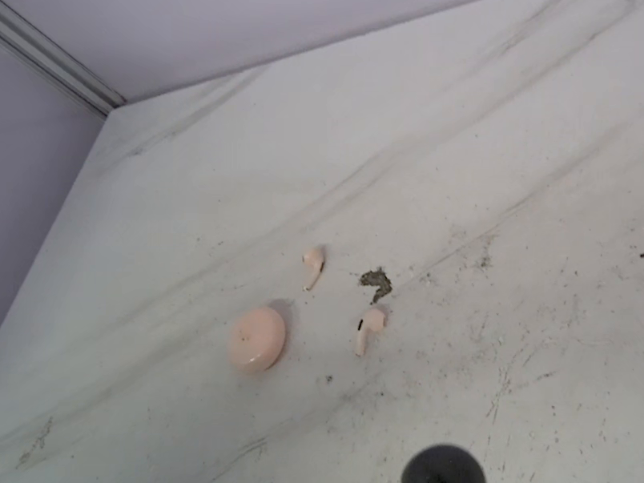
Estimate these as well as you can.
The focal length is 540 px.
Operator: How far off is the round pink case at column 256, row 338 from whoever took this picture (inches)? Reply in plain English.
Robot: The round pink case at column 256, row 338 sits 17.2 in from the camera.
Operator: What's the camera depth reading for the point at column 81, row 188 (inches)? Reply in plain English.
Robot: Along the camera's viewing axis, the point at column 81, row 188 is 31.1 in out.
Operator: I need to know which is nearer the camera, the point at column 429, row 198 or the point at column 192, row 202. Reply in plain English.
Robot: Comparing how far the point at column 429, row 198 and the point at column 192, row 202 are from the camera, the nearer is the point at column 429, row 198.
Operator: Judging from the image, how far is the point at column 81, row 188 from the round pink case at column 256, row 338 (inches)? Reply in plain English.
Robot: The segment joining the point at column 81, row 188 and the round pink case at column 256, row 338 has a length of 17.9 in.
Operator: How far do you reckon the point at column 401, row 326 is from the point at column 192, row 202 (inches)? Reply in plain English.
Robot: The straight-line distance between the point at column 401, row 326 and the point at column 192, row 202 is 12.5 in.
